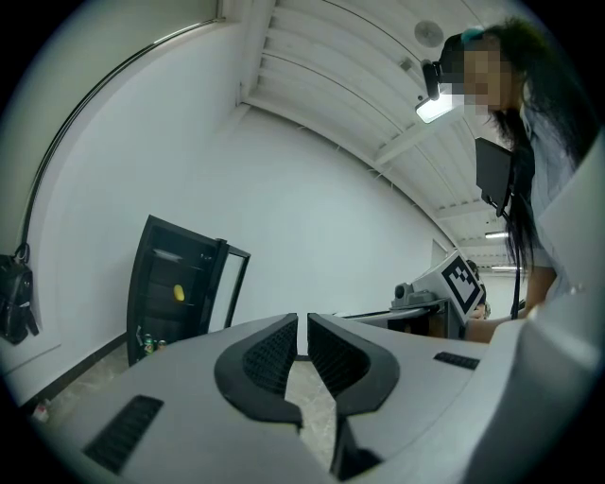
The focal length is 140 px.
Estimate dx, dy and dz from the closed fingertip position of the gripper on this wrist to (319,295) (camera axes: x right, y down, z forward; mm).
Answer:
(169, 532, 1389)

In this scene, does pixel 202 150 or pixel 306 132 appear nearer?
pixel 202 150

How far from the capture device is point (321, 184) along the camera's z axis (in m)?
1.627

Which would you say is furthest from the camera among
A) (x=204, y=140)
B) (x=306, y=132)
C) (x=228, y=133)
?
(x=306, y=132)

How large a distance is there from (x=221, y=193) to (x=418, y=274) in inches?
126.88

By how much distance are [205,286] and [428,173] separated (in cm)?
296.6

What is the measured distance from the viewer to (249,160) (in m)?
1.368

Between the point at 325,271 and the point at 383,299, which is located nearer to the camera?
the point at 325,271

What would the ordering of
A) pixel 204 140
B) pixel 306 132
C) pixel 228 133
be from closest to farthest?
1. pixel 204 140
2. pixel 228 133
3. pixel 306 132

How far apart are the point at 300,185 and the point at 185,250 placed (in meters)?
1.268

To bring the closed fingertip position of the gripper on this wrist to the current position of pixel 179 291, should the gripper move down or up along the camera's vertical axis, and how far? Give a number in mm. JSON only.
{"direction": "down", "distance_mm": 226}

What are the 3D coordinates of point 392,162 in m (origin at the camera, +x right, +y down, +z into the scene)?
(1.344, -1.197, 1.766)

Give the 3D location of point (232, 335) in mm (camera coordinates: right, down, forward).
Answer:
(-39, 52, 67)

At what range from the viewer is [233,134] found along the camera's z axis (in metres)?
1.324

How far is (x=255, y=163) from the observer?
1389mm

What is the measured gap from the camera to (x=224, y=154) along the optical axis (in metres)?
1.277

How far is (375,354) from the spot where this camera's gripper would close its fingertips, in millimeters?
65

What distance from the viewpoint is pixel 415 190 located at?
2.085 meters

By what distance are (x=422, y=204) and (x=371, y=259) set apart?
1609 mm

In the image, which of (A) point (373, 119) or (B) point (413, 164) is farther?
(B) point (413, 164)

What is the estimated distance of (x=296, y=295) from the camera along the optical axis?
1421mm

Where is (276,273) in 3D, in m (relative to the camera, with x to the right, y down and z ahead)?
(-0.260, 0.314, 1.379)

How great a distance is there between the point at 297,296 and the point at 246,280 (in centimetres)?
53.9

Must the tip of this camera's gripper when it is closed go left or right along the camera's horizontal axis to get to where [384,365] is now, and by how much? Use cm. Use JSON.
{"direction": "right", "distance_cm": 2.6}

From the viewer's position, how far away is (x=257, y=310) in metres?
1.289

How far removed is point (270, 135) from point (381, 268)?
226.1cm

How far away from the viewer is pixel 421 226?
2289 millimetres
